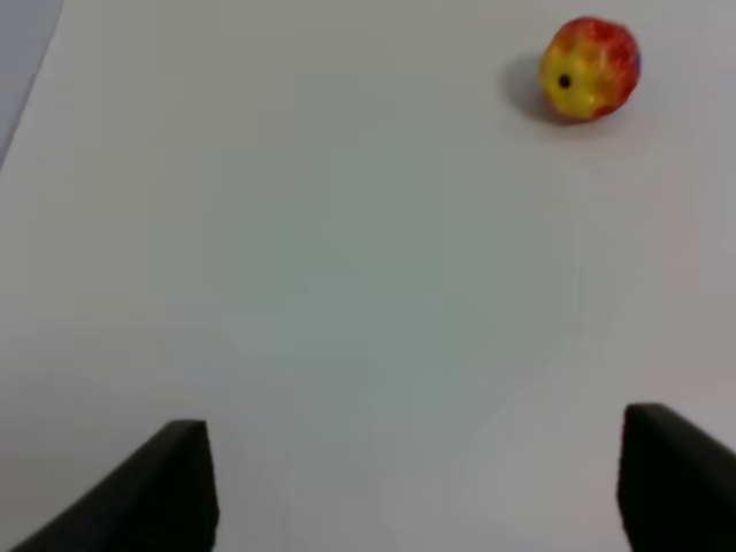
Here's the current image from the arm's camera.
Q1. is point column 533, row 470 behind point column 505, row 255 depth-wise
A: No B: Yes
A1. A

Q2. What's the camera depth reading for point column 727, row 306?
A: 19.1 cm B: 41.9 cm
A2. B

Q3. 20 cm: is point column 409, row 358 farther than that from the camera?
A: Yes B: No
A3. A

